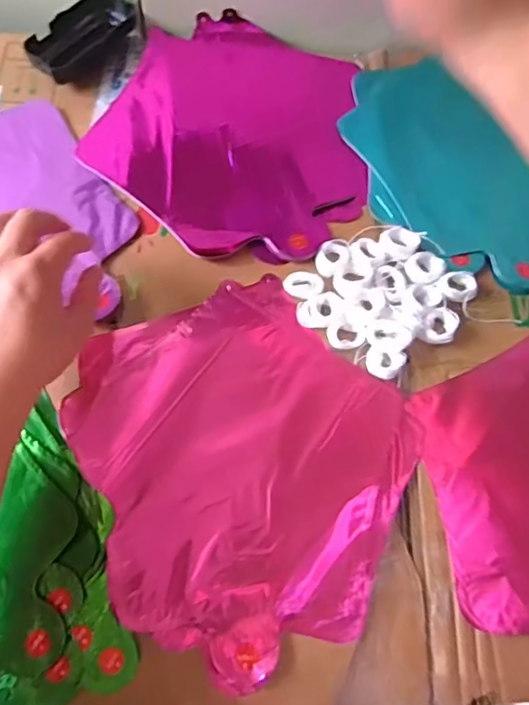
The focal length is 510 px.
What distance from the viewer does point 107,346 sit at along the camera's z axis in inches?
15.35

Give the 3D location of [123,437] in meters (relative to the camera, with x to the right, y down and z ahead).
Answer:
(-0.102, 0.062, 0.357)

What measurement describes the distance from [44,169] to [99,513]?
0.974 ft

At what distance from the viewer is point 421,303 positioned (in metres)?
0.421

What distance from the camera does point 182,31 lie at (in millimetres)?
516

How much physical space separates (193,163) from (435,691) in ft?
1.469

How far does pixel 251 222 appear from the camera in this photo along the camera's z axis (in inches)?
17.06

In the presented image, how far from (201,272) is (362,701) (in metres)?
0.332

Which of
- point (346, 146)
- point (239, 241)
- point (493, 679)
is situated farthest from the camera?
point (346, 146)

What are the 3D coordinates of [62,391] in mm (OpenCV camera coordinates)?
(-151, 30, 366)

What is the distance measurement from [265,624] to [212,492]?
0.301ft

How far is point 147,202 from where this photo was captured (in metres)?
0.436

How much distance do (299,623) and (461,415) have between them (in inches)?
7.74

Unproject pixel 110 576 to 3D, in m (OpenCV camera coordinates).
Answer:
(-0.103, 0.149, 0.322)

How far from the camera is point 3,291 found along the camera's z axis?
0.295 meters

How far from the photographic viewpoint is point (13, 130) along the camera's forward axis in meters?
0.452

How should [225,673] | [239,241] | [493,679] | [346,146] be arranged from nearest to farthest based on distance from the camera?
[225,673] → [493,679] → [239,241] → [346,146]

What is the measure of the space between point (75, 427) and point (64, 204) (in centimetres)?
19.2

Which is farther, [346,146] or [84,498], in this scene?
[346,146]

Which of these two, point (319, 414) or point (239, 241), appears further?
point (239, 241)

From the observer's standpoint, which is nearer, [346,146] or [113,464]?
[113,464]

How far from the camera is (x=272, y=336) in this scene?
39.6 centimetres

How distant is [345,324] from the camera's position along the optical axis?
0.405m
